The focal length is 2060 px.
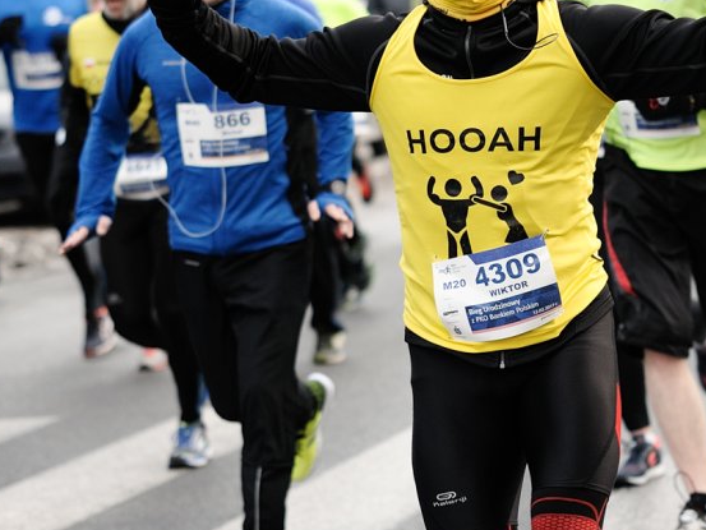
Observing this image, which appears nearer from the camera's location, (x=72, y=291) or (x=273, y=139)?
(x=273, y=139)

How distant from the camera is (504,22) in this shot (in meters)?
4.53

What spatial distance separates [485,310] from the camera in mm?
4556

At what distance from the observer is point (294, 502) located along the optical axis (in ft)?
25.8

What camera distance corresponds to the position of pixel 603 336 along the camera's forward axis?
4.66m

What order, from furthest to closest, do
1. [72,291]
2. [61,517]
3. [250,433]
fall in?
[72,291]
[61,517]
[250,433]

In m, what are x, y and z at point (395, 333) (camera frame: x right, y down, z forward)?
(0.23, 0.38, 11.47)

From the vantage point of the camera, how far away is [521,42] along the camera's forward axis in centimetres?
453

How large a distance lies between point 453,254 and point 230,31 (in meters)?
0.74

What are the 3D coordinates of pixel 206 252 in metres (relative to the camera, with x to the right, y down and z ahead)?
(-0.48, -0.04, 6.84)

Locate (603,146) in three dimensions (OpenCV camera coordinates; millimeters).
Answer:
(862, -408, 7072)

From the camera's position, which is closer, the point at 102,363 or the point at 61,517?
the point at 61,517

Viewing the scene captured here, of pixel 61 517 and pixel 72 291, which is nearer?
pixel 61 517

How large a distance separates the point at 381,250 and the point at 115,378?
4433mm

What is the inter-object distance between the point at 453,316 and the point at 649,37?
75 cm

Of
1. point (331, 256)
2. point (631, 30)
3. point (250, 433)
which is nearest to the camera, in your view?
point (631, 30)

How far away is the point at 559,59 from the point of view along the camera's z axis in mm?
4502

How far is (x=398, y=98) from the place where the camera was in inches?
182

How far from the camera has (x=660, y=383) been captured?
21.7 feet

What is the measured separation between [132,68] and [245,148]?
618 mm

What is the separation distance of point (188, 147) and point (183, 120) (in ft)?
0.30

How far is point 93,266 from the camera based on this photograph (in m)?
12.0

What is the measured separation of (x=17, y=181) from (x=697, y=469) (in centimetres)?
1233
